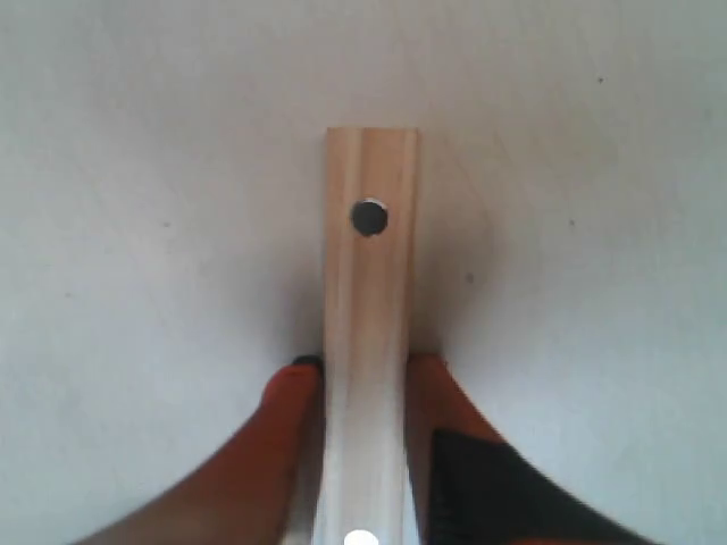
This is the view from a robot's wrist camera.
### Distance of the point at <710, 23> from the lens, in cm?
I'd estimate 10.5 cm.

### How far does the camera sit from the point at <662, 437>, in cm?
Looks like 12.3 cm.

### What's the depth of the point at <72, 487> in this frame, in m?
I'd say 0.135 m.

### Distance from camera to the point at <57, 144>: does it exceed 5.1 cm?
Yes.

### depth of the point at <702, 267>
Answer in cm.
About 11.4 cm from the camera.

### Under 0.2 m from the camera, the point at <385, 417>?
Yes.

